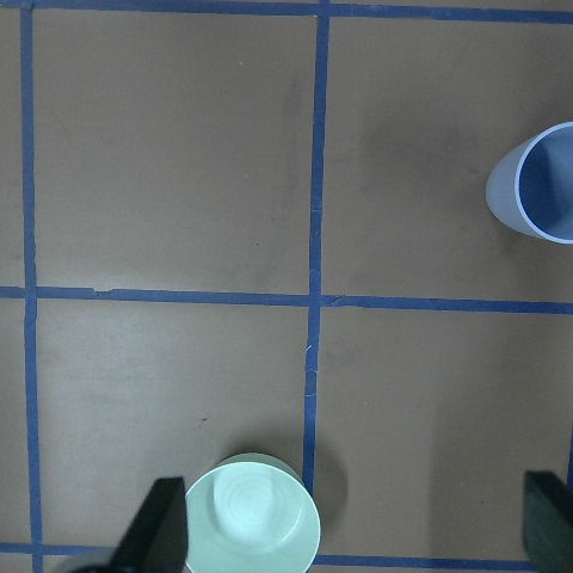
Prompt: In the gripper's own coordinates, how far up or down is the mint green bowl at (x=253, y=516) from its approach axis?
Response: 7.3 inches down

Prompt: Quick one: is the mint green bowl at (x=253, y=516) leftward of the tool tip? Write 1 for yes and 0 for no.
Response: 1

